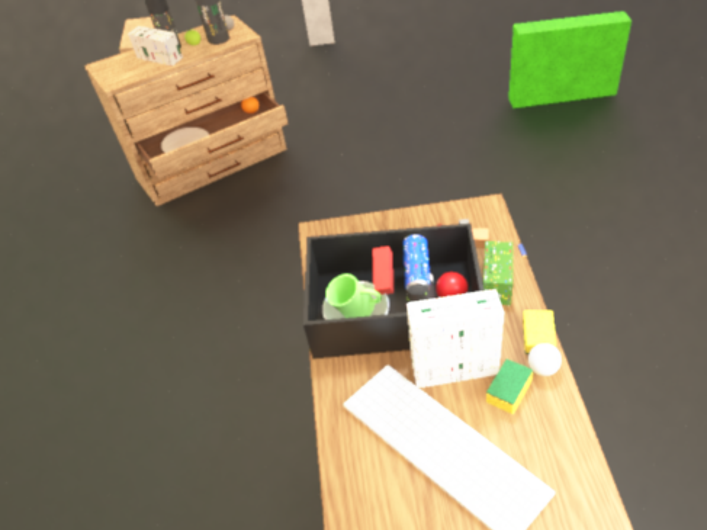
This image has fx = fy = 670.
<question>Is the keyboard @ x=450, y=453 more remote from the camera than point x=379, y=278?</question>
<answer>Nope</answer>
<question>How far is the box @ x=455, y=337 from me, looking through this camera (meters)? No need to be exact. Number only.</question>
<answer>1.3</answer>
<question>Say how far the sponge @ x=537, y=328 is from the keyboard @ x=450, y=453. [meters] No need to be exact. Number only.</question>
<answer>0.3</answer>
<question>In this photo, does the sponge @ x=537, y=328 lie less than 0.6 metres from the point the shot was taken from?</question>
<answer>Nope</answer>
